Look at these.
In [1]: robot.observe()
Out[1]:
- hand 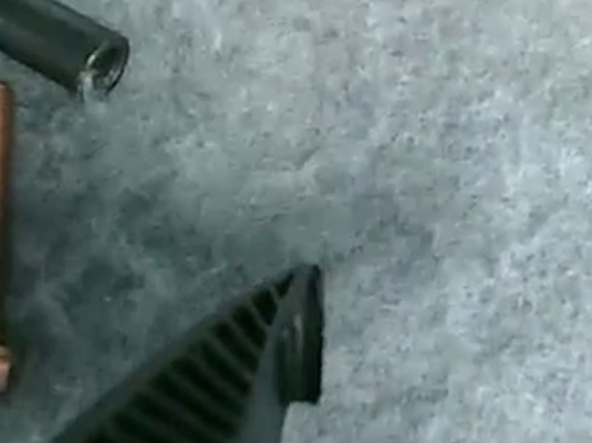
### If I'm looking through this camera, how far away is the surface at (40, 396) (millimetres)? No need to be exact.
I'd say 201 millimeters.

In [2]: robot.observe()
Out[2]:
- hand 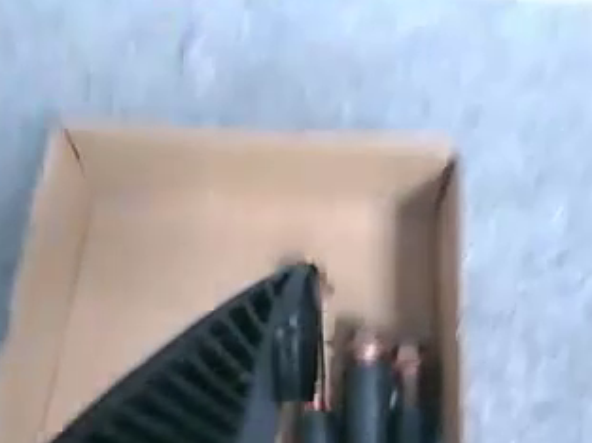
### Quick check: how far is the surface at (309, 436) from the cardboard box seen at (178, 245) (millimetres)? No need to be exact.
Around 100 millimeters.

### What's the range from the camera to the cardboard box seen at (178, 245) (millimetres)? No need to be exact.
374 millimeters from the camera.

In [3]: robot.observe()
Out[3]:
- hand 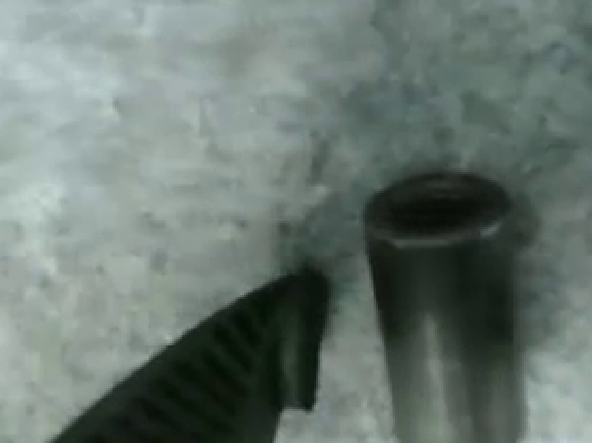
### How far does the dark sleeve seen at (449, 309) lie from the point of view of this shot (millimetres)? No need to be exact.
96 millimeters from the camera.

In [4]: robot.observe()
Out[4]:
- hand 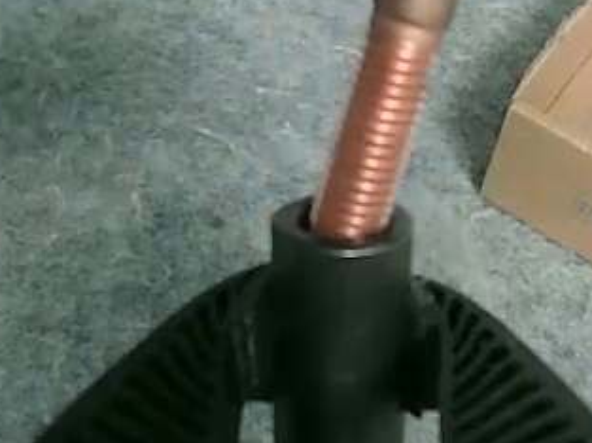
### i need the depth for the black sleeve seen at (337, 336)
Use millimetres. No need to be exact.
Estimated at 113 millimeters.

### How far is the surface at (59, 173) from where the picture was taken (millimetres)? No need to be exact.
About 310 millimeters from the camera.

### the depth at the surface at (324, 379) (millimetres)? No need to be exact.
The camera is 116 millimeters from the surface at (324, 379).

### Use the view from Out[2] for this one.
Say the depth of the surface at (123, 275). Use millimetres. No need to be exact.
Roughly 369 millimeters from the viewpoint.

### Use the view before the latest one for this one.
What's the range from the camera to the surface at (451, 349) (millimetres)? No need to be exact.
I'd say 99 millimeters.

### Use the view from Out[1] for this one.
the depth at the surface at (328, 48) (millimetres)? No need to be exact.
I'd say 217 millimeters.

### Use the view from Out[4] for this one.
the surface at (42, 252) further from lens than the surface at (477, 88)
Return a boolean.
false

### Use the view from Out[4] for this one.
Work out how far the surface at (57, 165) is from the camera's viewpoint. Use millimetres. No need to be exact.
Roughly 312 millimeters.

